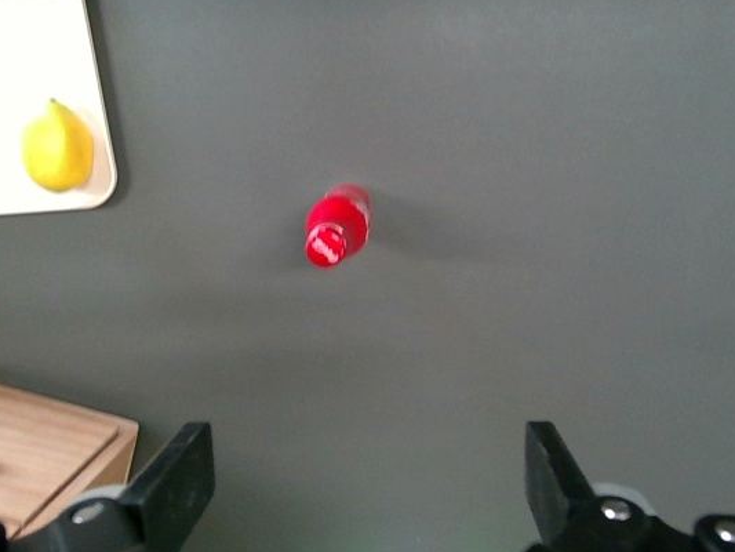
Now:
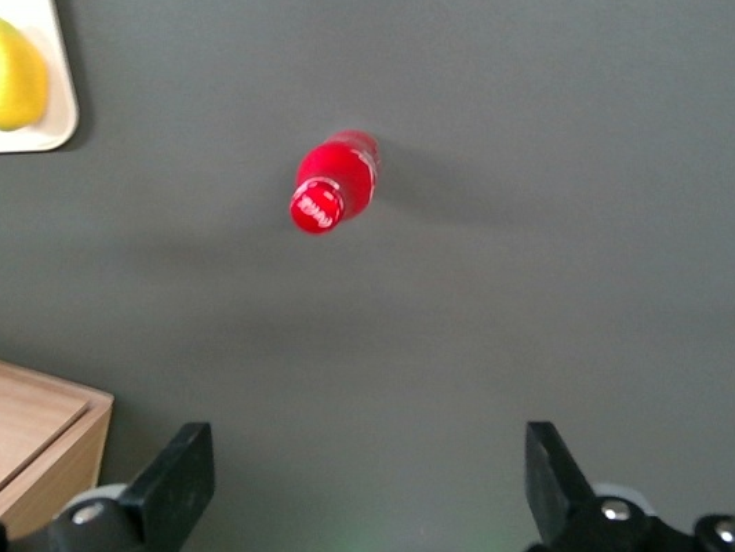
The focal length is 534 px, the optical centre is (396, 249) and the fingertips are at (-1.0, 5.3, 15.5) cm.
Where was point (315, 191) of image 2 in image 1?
[325, 233]
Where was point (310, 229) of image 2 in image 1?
[322, 265]
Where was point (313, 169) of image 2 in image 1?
[321, 216]
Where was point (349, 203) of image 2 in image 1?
[350, 243]
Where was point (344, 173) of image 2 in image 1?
[345, 219]
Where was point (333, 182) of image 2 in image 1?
[337, 227]
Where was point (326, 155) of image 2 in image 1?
[329, 205]
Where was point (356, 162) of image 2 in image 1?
[354, 210]
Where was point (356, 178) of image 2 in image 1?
[354, 223]
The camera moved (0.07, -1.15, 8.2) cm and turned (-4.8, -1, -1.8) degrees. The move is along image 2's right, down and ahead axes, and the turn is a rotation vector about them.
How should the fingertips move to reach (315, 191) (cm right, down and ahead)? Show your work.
In image 1: (325, 233)
Lens distortion: small
With the camera's turn undone = (325, 233) rotated by (4.8, 1, 1.8) degrees = (335, 186)
Parallax in x = 335 - 315 = 20 px
Pixels from centre = 335 - 396 = -61 px
Depth = (focal length · move right - pixels from centre · move ahead) / parallax = (534 · 0.07 - (-61) · 8.2) / 20 = (37.38 - (-500.2)) / 20 = 537.58 / 20 = 26.9 cm
Right of the camera = (x - centre x) · depth / focal length = (315 - 396) · 26.9 / 534 = -4.1 cm
Down from the camera = (y - centre y) · depth / focal length = (191 - 249) · 26.9 / 534 = -2.9 cm
Offset = (right, down, depth) - fingertips = (-4.1, -2.9, 26.9) - (-1.0, 5.3, 15.5) = (-3.1, -8.2, 11.4) cm
Between the fingers? no
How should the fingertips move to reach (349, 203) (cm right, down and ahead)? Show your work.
In image 1: (350, 243)
Lens distortion: small
With the camera's turn undone = (350, 243) rotated by (4.8, 1, 1.8) degrees = (360, 197)
Parallax in x = 360 - 349 = 11 px
Pixels from centre = 360 - 396 = -36 px
Depth = (focal length · move right - pixels from centre · move ahead) / parallax = (534 · 0.07 - (-36) · 8.2) / 11 = (37.38 - (-295.2)) / 11 = 332.58 / 11 = 30.2 cm
Right of the camera = (x - centre x) · depth / focal length = (349 - 396) · 30.2 / 534 = -2.7 cm
Down from the camera = (y - centre y) · depth / focal length = (203 - 249) · 30.2 / 534 = -2.6 cm
Offset = (right, down, depth) - fingertips = (-2.7, -2.6, 30.2) - (-1.0, 5.3, 15.5) = (-1.7, -7.9, 14.7) cm
Between the fingers? no
